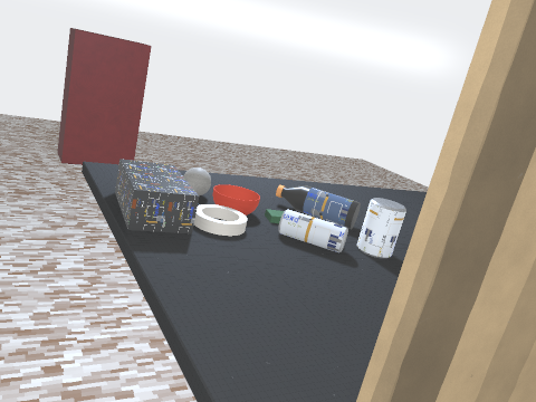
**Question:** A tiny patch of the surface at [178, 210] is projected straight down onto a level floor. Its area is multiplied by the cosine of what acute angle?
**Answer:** 90 deg

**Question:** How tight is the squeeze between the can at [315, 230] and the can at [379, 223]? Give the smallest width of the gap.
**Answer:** 3.9 cm

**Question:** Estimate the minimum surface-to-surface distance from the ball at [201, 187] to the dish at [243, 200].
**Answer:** 2.6 cm

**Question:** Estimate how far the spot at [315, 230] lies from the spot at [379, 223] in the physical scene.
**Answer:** 13.1 cm

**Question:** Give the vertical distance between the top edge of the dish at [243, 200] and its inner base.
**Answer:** 3.8 cm

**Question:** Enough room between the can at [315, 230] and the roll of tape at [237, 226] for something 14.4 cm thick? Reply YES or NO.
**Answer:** NO

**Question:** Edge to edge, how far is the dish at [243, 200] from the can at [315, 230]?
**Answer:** 7.1 cm

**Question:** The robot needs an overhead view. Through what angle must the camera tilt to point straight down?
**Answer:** 74 deg

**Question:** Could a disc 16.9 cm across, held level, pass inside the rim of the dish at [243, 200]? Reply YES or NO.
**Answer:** NO

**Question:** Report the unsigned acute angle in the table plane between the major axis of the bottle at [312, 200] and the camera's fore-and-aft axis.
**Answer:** 71 deg

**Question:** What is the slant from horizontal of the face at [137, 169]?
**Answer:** 0 deg

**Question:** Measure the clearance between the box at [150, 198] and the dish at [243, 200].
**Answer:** 8.3 cm

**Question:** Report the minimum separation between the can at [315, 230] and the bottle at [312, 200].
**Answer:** 12.5 cm

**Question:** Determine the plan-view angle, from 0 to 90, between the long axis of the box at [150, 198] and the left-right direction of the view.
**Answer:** 66 deg

